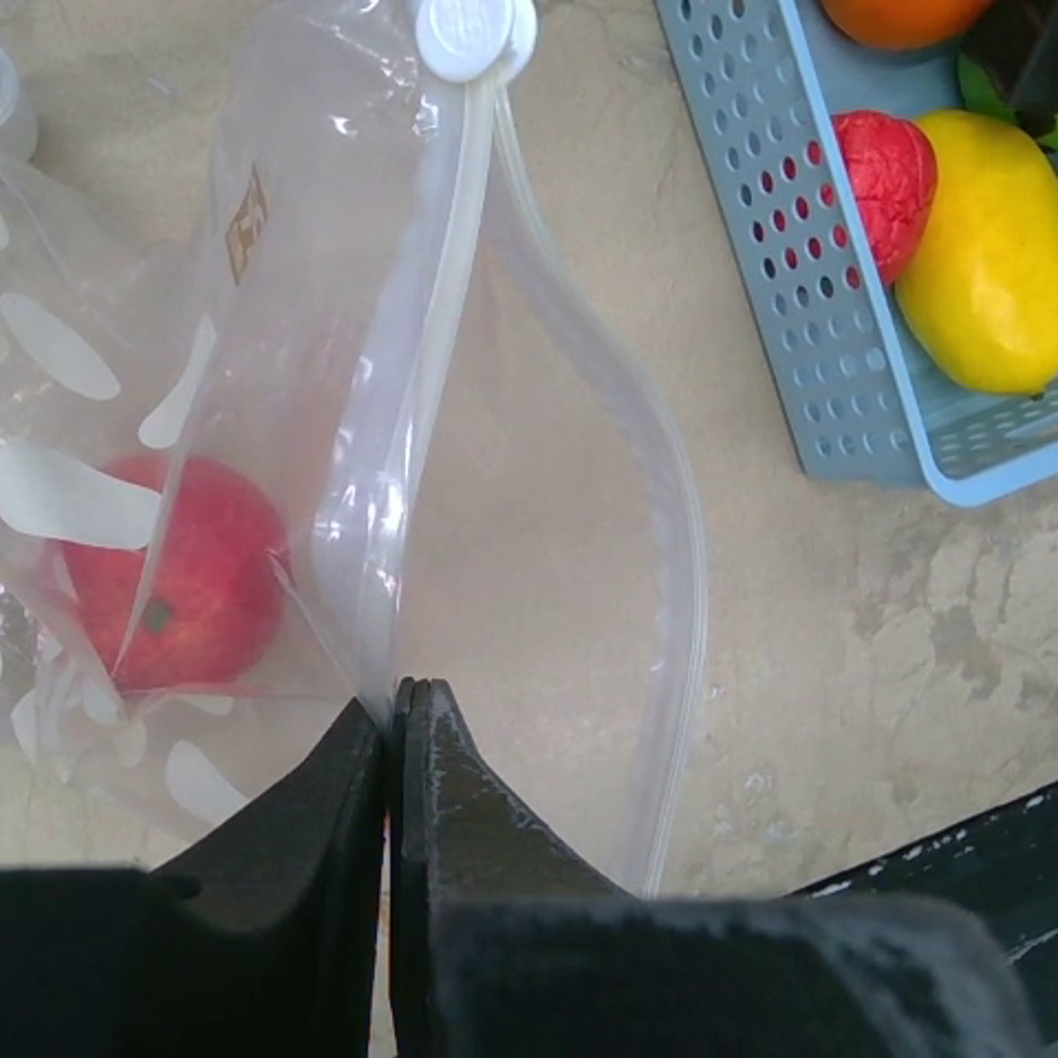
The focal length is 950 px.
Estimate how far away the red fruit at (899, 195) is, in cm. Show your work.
Physical size ≈ 5.3 cm
Edges: (875, 113), (916, 250)
Apparent size = √((916 − 875)² + (250 − 113)²) = 143 px
Depth = focal length × physical size ÷ apparent size = 950 × 5.3 ÷ 143 = 35.2 cm
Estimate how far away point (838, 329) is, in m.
0.352
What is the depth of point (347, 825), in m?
0.089
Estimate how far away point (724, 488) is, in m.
0.399
